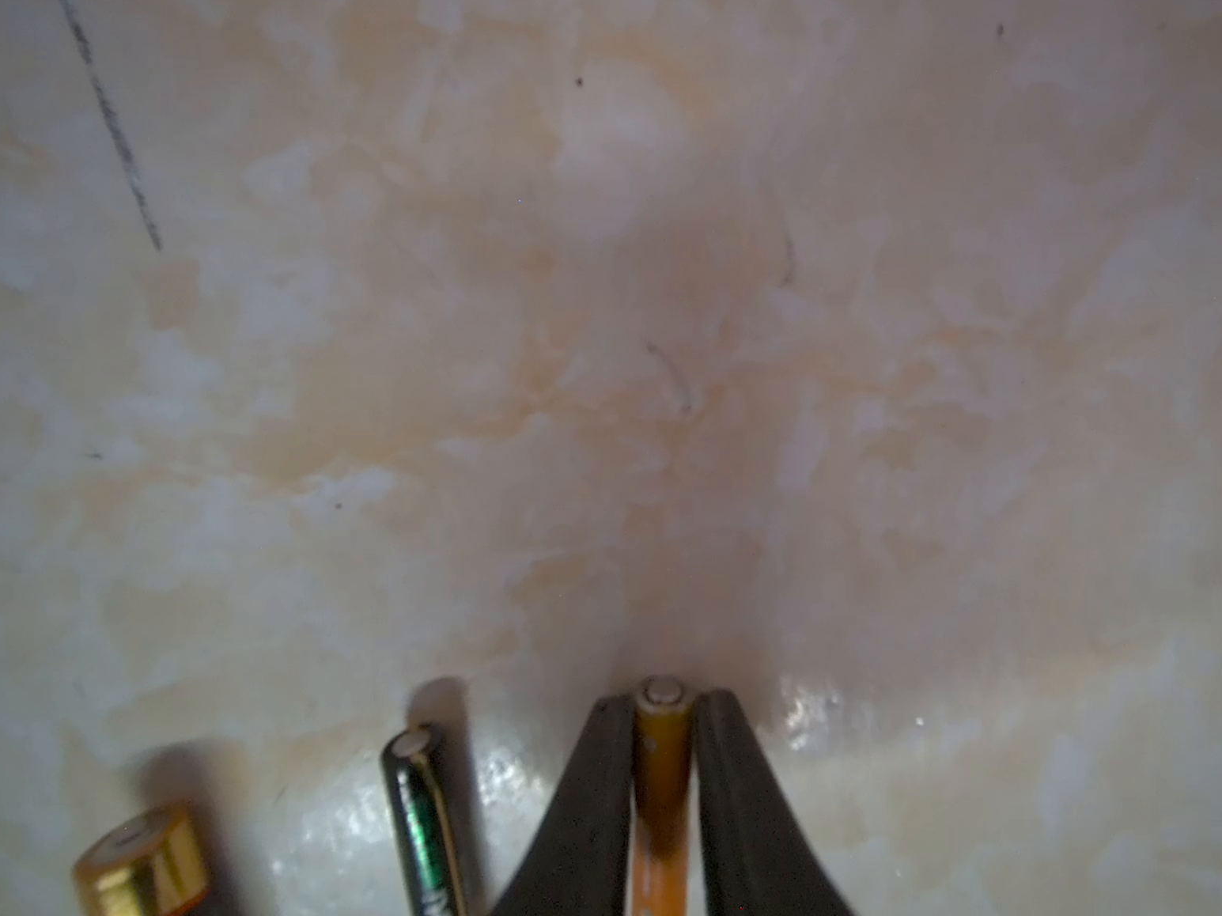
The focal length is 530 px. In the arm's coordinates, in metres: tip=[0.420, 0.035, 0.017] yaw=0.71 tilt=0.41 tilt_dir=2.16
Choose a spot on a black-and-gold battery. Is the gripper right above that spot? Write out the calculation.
Black-and-gold battery: pixel (409, 759)
Where the gripper would land: (662, 738)
Error right in the picture ≈ -0.043 m
Error up in the picture ≈ 0.000 m
Picture right, in the arm's axes = (cos(yaw), sin(yaw)) = (cos(0.71), sin(0.71)) = (0.758, 0.652)
Picture up, in the arm's axes = (-sin(yaw), cos(yaw)) = (-0.652, 0.758)
Move = error right × picture right + error up × picture up = -0.043 × (0.758, 0.652) + 0.000 × (-0.652, 0.758) = (-0.033, -0.028) m
Target = tip + move = (0.420, 0.035) + (-0.033, -0.028) = (0.387, 0.007) m
Distance to move = √((-0.033)² + (-0.028)²) = 0.043 m
Lined up (within 0.02 m)? 0.043 ≥ 0.02, so no
